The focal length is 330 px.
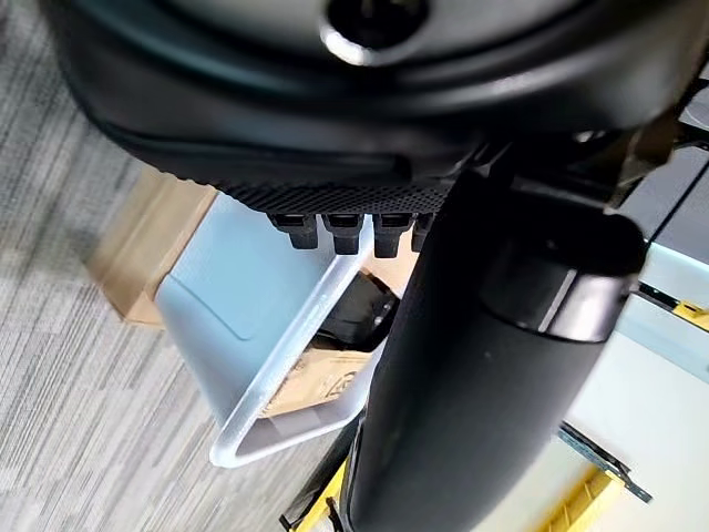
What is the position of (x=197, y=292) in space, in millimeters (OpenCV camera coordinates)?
(-258, 19, 501)

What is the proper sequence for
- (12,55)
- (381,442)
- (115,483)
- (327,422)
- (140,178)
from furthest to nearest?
(115,483), (327,422), (140,178), (12,55), (381,442)

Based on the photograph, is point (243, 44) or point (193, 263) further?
point (193, 263)

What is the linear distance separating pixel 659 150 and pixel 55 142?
0.689m

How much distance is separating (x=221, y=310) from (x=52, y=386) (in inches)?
20.86

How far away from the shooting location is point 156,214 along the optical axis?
55.5 cm

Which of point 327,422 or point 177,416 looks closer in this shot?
point 327,422

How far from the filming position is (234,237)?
491mm

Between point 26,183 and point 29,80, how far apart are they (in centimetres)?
14.5

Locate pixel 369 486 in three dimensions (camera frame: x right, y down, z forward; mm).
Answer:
(0, 51, 82)

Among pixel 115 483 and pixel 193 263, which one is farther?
pixel 115 483

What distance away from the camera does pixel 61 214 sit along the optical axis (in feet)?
1.765

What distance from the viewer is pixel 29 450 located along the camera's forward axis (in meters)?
0.725

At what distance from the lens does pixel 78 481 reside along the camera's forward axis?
87.8 centimetres

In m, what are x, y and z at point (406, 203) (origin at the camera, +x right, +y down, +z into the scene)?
(0.010, -0.022, 0.099)

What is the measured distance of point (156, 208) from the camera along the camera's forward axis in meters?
0.559

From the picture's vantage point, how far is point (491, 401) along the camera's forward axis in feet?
0.201

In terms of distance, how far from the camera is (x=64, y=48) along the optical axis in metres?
0.045

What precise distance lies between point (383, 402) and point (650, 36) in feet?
0.239

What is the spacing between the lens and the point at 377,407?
7.8 centimetres

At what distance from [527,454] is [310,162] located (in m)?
0.071

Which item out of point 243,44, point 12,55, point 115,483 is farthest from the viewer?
point 115,483
